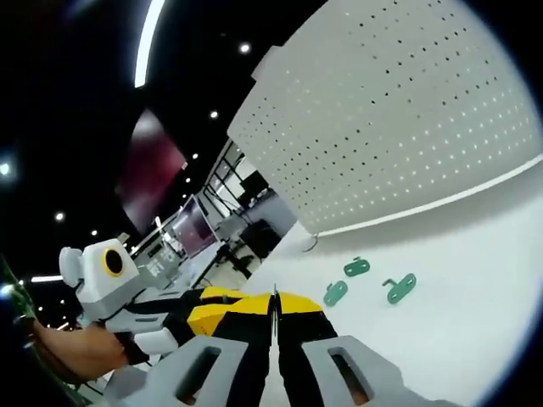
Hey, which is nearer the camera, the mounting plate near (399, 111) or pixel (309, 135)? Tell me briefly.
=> I'd say the mounting plate near (399, 111).
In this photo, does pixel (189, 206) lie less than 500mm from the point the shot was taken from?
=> no
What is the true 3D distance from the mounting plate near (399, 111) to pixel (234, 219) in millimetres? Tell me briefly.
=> I'd say 4860mm.
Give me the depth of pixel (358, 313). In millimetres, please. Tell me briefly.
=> Somewhere near 190mm.
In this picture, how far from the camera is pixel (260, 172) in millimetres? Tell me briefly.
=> Its depth is about 450mm.
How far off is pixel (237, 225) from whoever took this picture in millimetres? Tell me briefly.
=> Estimated at 4858mm.
